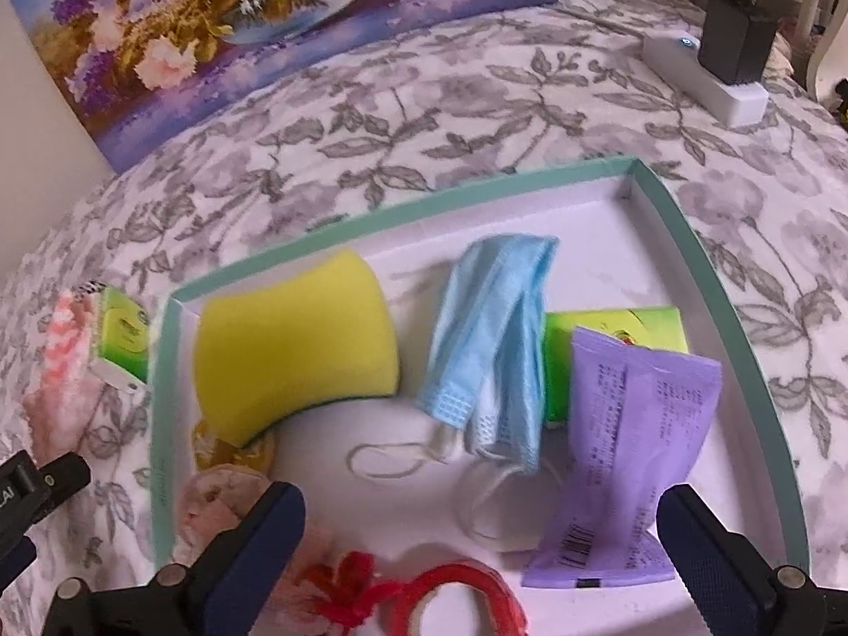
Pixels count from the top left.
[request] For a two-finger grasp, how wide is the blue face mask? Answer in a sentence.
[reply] I'd estimate 4.2 centimetres.
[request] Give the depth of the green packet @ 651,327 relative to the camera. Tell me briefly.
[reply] Looks like 16.6 centimetres.
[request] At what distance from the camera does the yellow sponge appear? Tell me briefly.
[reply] 17.2 centimetres or so.
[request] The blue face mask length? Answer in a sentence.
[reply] I'd put the blue face mask at 8.4 centimetres.
